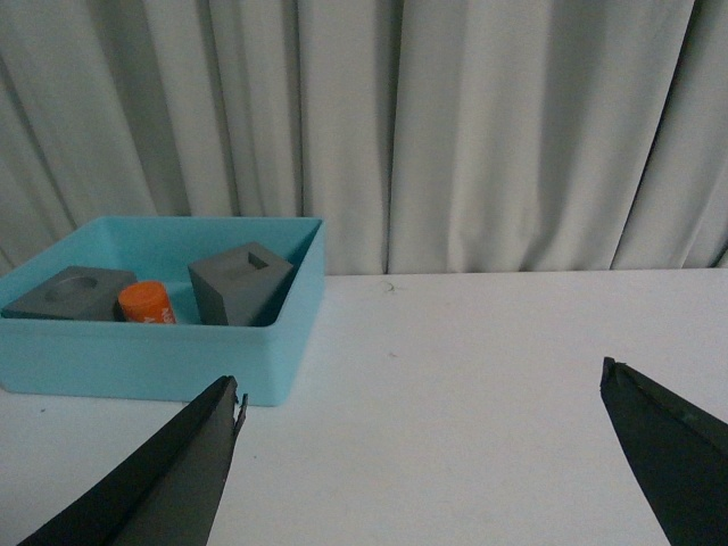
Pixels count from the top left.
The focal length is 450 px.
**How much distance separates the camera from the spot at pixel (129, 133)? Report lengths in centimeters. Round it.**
56 centimeters.

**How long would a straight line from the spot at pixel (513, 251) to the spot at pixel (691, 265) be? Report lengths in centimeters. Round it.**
27 centimeters.

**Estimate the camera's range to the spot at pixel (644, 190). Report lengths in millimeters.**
585 millimeters.

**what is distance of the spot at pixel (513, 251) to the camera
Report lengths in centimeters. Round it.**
65 centimeters.

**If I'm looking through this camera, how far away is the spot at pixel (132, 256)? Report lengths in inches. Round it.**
25 inches.

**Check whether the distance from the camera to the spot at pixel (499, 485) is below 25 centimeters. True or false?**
False.

